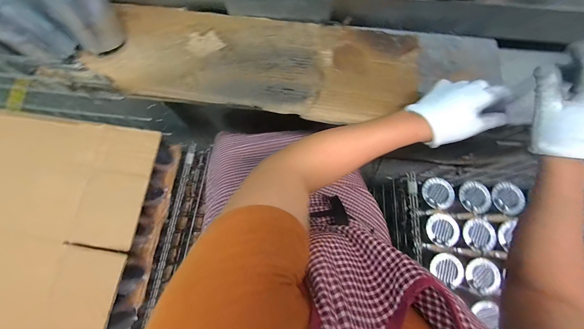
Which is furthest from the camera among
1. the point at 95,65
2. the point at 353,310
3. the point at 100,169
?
the point at 100,169

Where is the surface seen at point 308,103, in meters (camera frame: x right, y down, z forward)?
(0.031, -0.113, 0.470)

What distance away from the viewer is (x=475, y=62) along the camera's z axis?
19.21 inches

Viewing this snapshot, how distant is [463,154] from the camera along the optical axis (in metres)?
0.550

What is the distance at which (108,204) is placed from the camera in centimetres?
56.9

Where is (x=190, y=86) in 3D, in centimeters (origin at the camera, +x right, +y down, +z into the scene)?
(-19.8, -15.1, 49.0)

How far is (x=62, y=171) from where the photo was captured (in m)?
0.602

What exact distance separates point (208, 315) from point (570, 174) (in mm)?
442

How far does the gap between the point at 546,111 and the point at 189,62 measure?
564 millimetres

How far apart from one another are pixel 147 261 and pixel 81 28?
54.7cm

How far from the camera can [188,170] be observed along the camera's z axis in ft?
2.597

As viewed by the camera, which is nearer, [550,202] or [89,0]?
[550,202]

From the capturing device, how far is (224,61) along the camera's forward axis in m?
0.496

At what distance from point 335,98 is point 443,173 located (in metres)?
0.486

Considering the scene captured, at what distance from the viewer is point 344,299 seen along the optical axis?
20.7 centimetres

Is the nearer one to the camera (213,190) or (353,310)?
(353,310)

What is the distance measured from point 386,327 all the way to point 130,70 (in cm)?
56.7

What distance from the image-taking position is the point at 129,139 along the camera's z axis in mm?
621

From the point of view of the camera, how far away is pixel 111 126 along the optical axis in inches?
25.10

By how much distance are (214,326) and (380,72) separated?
48.7cm

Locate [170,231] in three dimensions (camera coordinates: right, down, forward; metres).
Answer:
(-0.357, 0.198, 0.741)

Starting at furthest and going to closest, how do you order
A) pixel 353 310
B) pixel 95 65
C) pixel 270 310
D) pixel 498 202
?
pixel 498 202 → pixel 95 65 → pixel 353 310 → pixel 270 310

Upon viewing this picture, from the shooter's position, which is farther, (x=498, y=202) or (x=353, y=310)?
(x=498, y=202)
